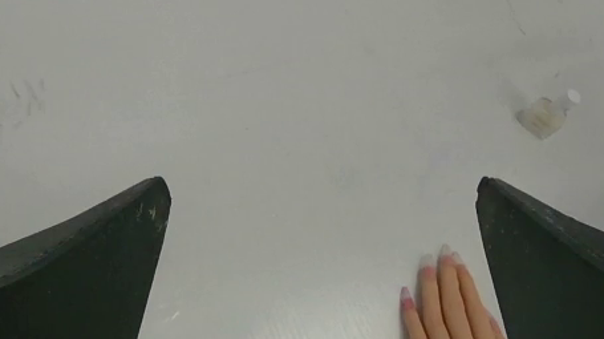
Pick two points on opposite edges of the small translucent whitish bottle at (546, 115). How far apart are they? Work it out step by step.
True size: about 6.4 cm
Edges: (527, 128), (578, 95)
Size in the image = sqrt((578 - 527)^2 + (128 - 95)^2) = 61 px
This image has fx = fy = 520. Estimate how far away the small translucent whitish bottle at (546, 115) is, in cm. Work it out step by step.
Depth = focal length * true size / size in the image = 520 * 6.4 / 61 = 54.6 cm
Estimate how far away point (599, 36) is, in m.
0.674
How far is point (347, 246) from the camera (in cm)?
44.2
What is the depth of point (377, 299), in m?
0.428
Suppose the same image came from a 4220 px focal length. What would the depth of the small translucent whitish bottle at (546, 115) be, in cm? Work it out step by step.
Depth = focal length * true size / size in the image = 4220 * 6.4 / 61 = 442.8 cm
